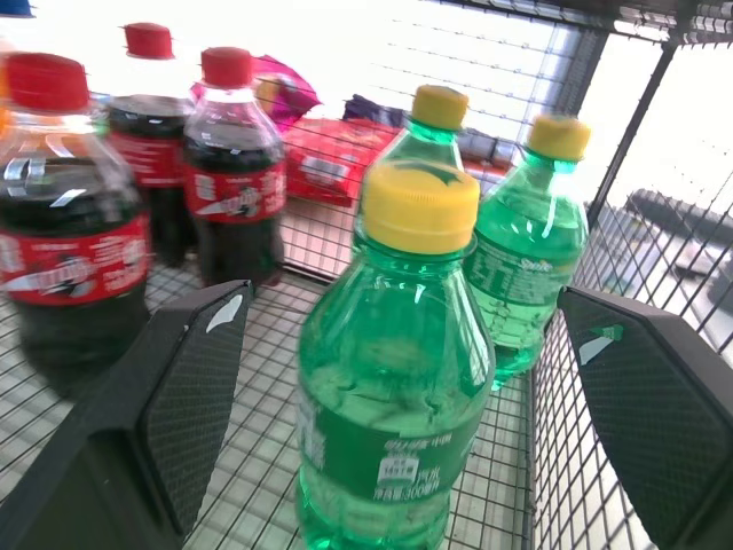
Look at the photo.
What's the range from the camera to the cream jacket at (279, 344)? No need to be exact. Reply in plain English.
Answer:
There isn't a cream jacket in this view.
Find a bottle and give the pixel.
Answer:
(395, 379)
